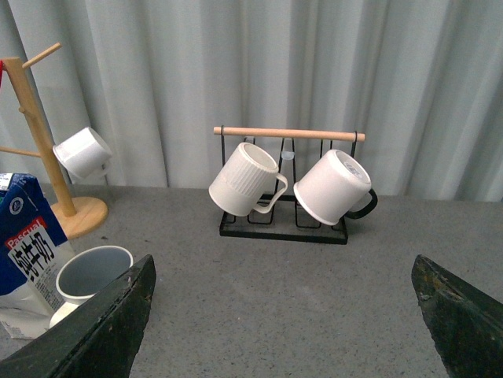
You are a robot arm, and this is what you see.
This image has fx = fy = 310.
the cup at pixel (250,171) camera range	19 in
the cup at pixel (250,171) side relative to gripper (left/right)	left
